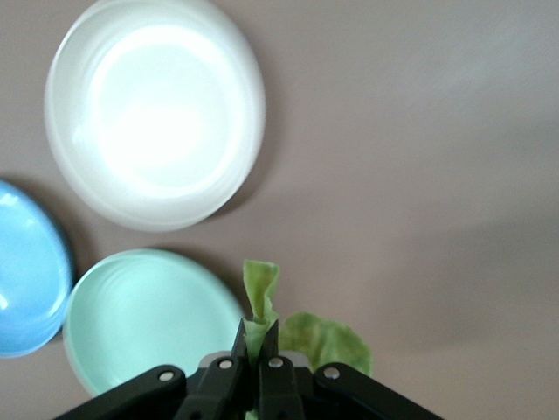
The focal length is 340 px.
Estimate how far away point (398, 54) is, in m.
0.266
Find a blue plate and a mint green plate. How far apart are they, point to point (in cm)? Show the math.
Blue plate: at (36, 255), depth ≈ 35.4 cm
Mint green plate: at (146, 310), depth ≈ 34.3 cm
Gap across the image ≈ 13.3 cm
Depth gap = 35.4 − 34.3 = 1.1 cm
Straight-line distance = √(gap across the image² + depth gap²) = √(13.3² + 1.1²) = 13.3 cm
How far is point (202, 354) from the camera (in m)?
0.333
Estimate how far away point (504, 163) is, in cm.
26.9
